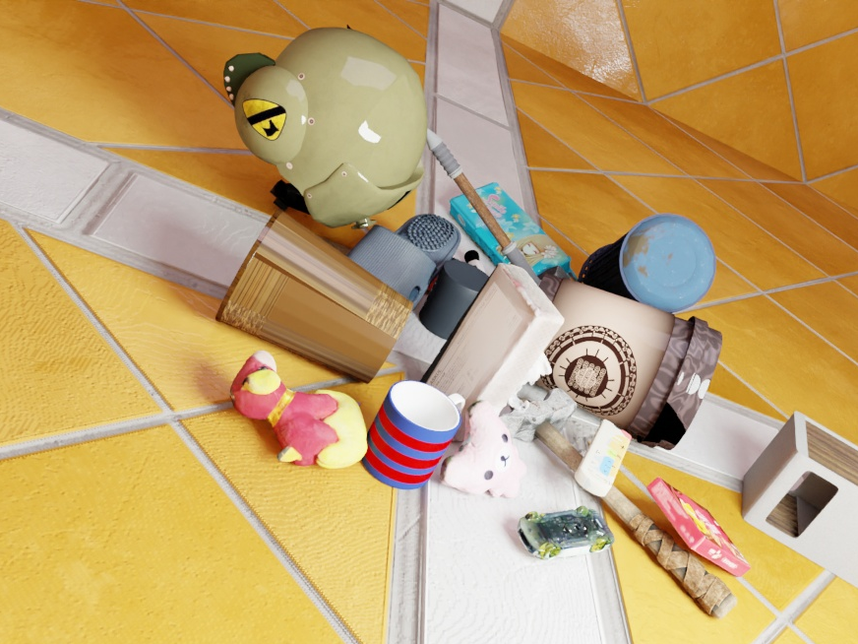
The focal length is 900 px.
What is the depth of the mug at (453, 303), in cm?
115.1
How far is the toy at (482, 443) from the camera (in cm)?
91.1
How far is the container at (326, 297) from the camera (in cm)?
94.5
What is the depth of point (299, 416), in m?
0.797
